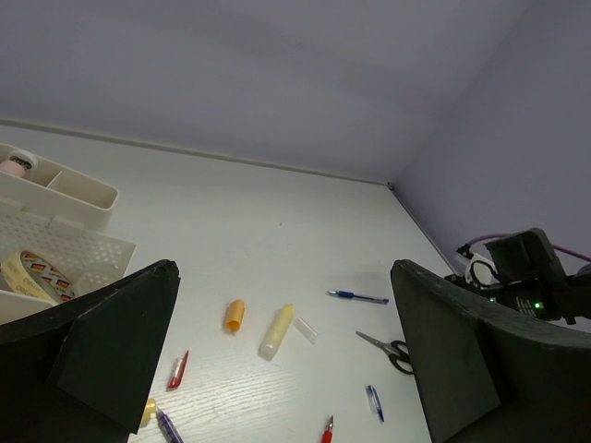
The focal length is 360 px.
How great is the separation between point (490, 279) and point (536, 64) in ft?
1.945

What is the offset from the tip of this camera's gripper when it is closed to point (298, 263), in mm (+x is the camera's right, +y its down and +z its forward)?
(7, 51, 514)

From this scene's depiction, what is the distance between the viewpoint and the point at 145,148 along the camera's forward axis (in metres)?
0.729

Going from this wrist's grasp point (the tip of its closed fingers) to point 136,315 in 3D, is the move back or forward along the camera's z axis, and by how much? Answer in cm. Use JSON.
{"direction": "back", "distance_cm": 3.7}

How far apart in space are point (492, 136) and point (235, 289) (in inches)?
29.66

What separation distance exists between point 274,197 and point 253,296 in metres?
0.278

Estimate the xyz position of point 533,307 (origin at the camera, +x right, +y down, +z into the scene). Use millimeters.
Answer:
(300, 103, 455)

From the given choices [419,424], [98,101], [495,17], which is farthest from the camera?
[495,17]

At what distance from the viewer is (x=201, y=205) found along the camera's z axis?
65.8cm

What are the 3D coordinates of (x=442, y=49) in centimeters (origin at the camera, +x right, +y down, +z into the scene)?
(34.1, -41.9, 84.5)

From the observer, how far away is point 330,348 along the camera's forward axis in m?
0.554

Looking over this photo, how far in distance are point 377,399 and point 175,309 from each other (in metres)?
0.316

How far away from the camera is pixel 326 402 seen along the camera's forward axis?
0.486m

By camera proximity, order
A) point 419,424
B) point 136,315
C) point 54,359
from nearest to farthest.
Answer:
point 54,359, point 136,315, point 419,424

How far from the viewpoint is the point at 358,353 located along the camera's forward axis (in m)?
0.574

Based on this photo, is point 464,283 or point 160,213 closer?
point 464,283

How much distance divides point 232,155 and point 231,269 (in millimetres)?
358

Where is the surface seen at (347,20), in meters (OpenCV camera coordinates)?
(0.099, -0.411, 0.714)

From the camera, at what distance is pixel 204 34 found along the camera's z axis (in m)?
0.639

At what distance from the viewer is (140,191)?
0.614m

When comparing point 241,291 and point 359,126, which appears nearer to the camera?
point 241,291

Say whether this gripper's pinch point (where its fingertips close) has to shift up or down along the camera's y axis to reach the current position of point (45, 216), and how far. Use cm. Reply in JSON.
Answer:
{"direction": "up", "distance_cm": 2.7}

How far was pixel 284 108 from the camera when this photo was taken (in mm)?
809

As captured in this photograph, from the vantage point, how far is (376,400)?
522 millimetres

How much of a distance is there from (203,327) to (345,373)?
0.220 metres

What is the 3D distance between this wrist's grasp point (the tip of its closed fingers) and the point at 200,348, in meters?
0.361
